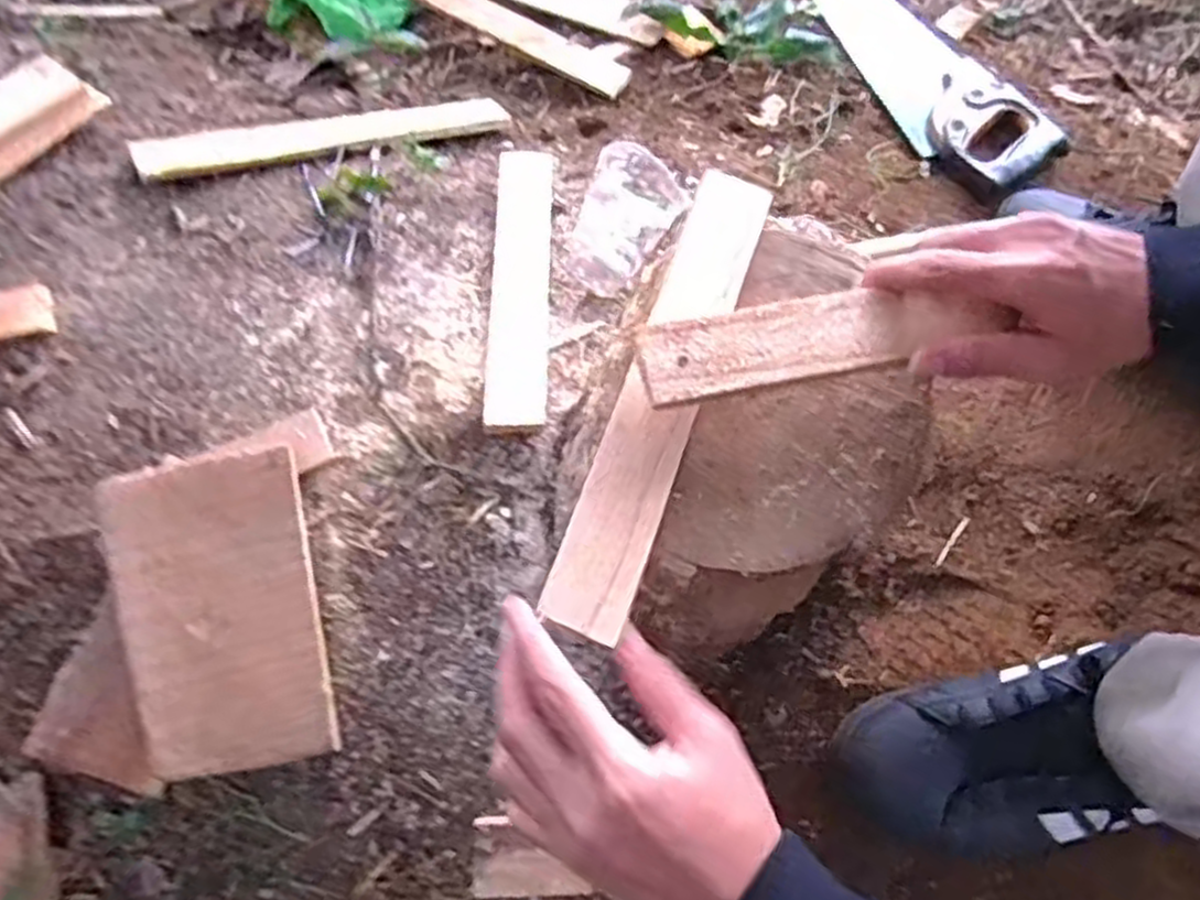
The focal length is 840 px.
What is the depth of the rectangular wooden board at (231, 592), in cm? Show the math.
Opposite edges: (195, 456), (246, 771)
Real span ≈ 19.1 cm
Span in the image = √((246 - 195)² + (771 - 456)²) = 319 px
Depth = focal length × real span / span in the image = 840 × 19.1 / 319 = 50.3 cm
